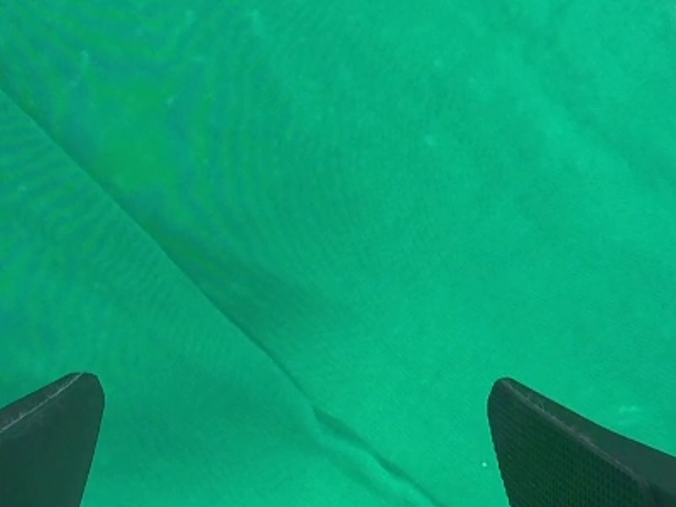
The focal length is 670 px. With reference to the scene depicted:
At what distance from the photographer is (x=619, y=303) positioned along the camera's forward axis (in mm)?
241

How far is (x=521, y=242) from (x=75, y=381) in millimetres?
149

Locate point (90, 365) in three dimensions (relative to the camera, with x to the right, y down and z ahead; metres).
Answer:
(-0.070, 0.032, 0.181)

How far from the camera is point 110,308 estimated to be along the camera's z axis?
18.1 centimetres

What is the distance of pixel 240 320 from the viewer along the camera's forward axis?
0.639 ft

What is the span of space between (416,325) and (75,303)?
0.344 feet

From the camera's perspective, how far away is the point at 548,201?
0.733 ft

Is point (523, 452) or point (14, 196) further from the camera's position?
point (14, 196)

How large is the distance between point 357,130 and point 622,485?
131 mm

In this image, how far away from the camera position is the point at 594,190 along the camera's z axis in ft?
0.750

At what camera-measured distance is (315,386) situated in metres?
0.207

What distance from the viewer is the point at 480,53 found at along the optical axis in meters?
0.206

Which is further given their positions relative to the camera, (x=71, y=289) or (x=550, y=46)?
(x=550, y=46)

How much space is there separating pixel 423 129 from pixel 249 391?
3.73 inches

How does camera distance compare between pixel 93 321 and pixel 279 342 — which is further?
pixel 279 342

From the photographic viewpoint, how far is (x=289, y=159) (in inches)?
7.53

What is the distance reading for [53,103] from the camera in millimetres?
168

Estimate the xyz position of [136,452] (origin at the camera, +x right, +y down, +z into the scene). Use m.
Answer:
(-0.060, 0.059, 0.190)

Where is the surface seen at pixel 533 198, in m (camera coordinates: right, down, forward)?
(0.063, -0.017, 0.221)

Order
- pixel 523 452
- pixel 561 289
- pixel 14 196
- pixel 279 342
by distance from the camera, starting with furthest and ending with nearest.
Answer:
pixel 561 289
pixel 279 342
pixel 14 196
pixel 523 452

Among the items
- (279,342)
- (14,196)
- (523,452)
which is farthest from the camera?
(279,342)

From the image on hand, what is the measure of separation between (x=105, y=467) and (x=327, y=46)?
0.137 m

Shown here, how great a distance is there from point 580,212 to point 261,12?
0.123 metres
